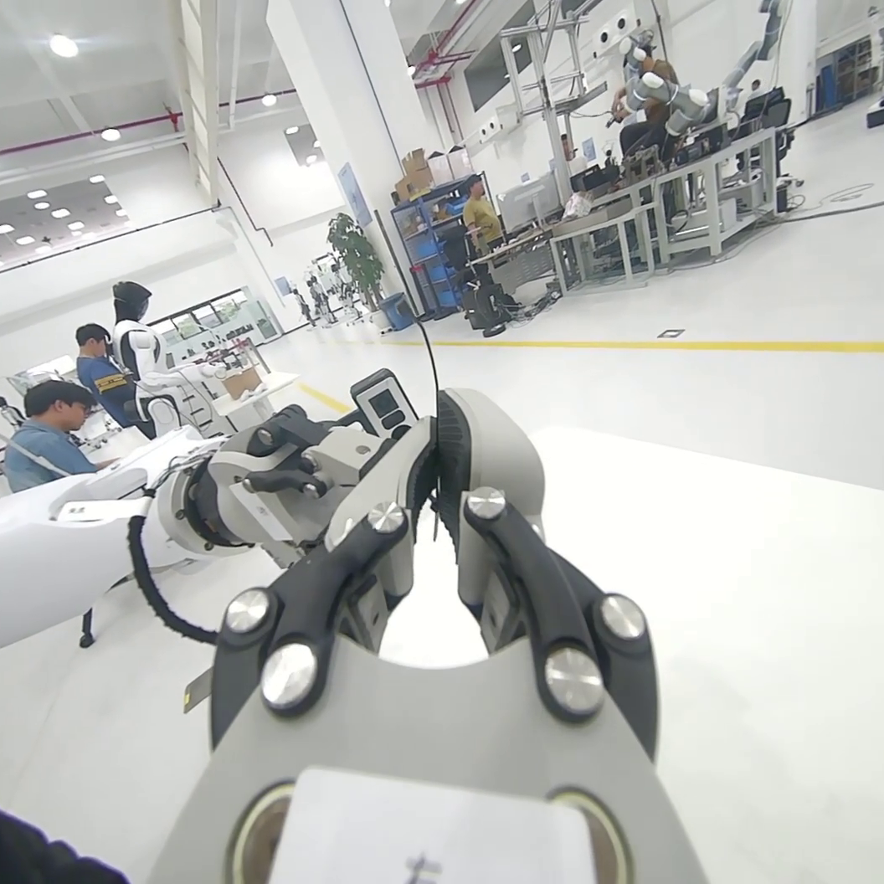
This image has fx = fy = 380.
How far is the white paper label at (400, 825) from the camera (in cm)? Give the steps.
Real size ≈ 3.5 cm
Opposite edges: (285, 825), (586, 825)
Apparent size = 586 − 285 = 301 px
Depth = focal length × real size ÷ apparent size = 380 × 3.5 ÷ 301 = 4.4 cm
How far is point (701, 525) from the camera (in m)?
0.415
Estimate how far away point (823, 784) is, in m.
0.230
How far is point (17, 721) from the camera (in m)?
1.551
